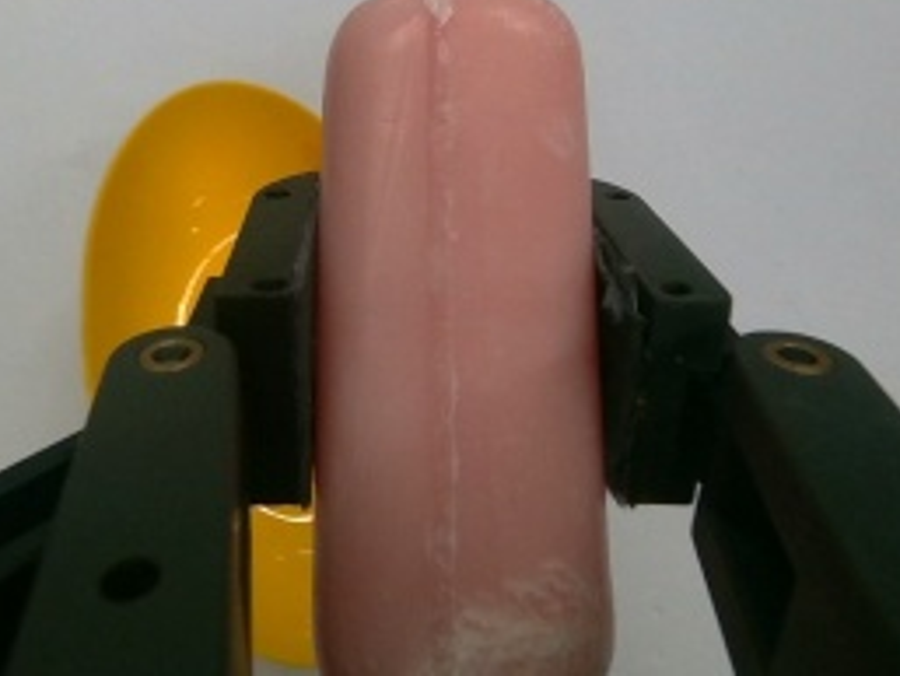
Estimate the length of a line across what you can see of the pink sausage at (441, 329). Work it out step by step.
Real size ≈ 2.8 cm
Endpoints: (321, 333), (594, 325)
Apparent size = √((594 − 321)² + (333 − 325)²) = 273 px
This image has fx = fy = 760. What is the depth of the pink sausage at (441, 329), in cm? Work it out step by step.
Depth = focal length × real size / apparent size = 760 × 2.8 / 273 = 7.8 cm
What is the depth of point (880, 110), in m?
0.248
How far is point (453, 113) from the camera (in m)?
0.075
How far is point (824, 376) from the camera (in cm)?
7.1
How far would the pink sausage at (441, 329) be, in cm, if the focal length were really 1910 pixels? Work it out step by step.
Depth = focal length × real size / apparent size = 1910 × 2.8 / 273 = 19.6 cm
